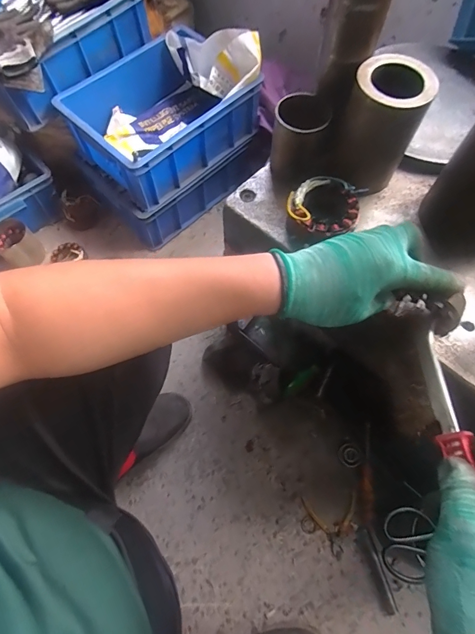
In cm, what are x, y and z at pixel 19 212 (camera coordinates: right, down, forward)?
(-54.0, -26.0, 90.9)

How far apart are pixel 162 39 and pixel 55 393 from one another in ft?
2.948

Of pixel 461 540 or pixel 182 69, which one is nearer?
pixel 461 540

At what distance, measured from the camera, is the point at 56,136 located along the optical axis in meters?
0.926

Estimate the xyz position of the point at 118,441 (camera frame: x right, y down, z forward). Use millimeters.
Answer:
(-145, 152, 448)

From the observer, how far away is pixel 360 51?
16.23 inches

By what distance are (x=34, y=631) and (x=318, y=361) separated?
0.691m

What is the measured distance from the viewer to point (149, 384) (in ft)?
1.606

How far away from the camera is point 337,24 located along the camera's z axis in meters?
0.403

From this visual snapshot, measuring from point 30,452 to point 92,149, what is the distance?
0.678 metres

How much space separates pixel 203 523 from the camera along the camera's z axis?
742 mm

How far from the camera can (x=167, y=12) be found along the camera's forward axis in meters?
1.087

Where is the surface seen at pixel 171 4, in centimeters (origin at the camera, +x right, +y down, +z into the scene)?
(-19.3, -92.2, 108.2)

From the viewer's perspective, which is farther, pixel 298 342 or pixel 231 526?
pixel 298 342

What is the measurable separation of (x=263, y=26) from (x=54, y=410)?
121.3 centimetres

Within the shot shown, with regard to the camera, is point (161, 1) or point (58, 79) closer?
point (58, 79)

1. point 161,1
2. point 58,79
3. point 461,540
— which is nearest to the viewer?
point 461,540

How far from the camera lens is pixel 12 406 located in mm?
411

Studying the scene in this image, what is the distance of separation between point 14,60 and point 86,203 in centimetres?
32.4

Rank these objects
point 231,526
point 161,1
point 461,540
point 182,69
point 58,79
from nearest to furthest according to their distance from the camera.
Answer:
point 461,540
point 231,526
point 58,79
point 182,69
point 161,1

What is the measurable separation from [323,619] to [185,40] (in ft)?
4.199

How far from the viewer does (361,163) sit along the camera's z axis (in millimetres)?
487

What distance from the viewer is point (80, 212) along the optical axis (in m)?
0.967
